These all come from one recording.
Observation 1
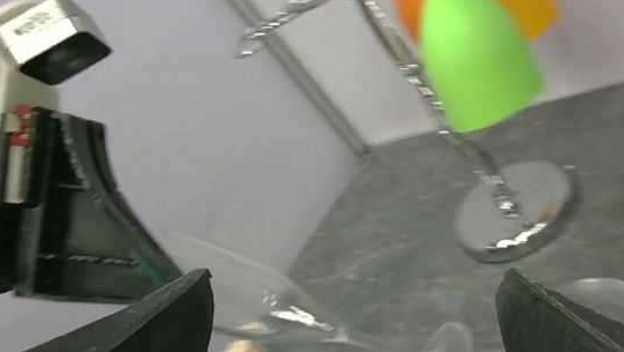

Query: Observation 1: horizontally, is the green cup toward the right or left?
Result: right
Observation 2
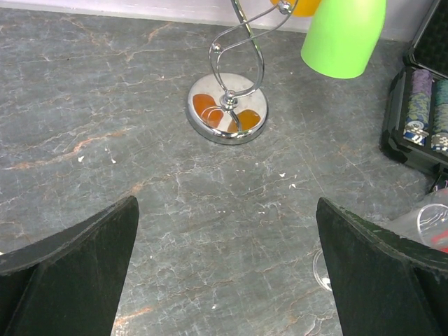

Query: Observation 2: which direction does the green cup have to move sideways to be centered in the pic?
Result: left
